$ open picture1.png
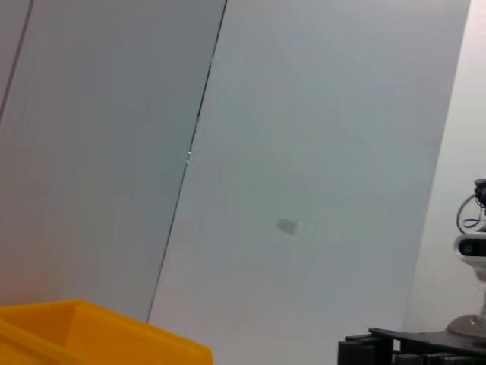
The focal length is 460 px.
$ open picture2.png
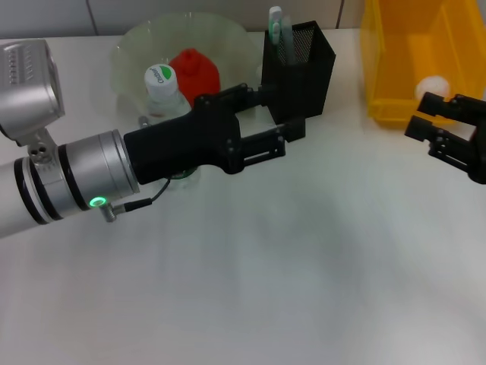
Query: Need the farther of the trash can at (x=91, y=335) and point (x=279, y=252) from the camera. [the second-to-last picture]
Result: point (x=279, y=252)
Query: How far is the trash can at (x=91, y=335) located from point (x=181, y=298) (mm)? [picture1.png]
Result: 280 mm
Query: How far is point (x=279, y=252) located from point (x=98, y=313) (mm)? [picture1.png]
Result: 324 mm
